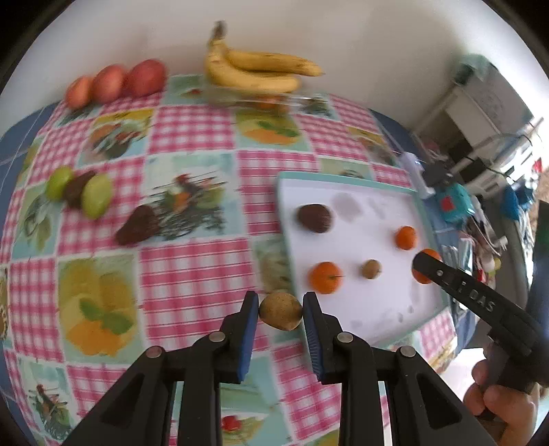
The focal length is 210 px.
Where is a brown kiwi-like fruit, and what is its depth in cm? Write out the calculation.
Position in the image: (280, 310)
Opposite edges: (276, 329), (285, 292)
Size in pixels = sqrt((285 - 276)**2 + (329 - 292)**2) = 38 px
Physical size ~ 2.2 cm
Distance from the camera = focal length * physical size / size in pixels = 210 * 2.2 / 38 = 12.2 cm
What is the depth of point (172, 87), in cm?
28.5
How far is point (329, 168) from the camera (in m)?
0.309
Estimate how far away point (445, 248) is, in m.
0.370
